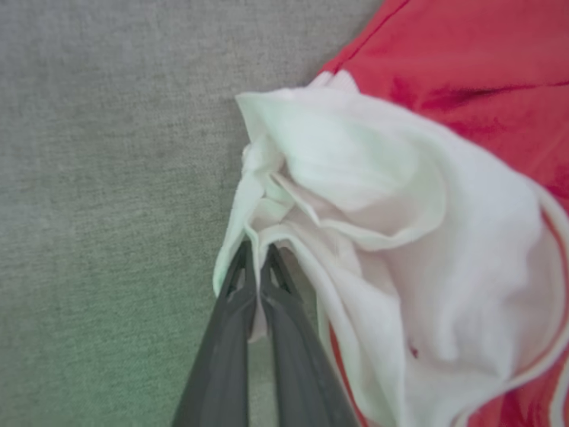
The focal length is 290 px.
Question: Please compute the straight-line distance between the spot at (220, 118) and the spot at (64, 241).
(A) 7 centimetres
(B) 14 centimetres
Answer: A

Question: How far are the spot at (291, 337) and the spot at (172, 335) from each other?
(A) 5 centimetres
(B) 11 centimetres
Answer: A

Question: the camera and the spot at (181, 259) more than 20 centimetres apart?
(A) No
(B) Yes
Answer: A

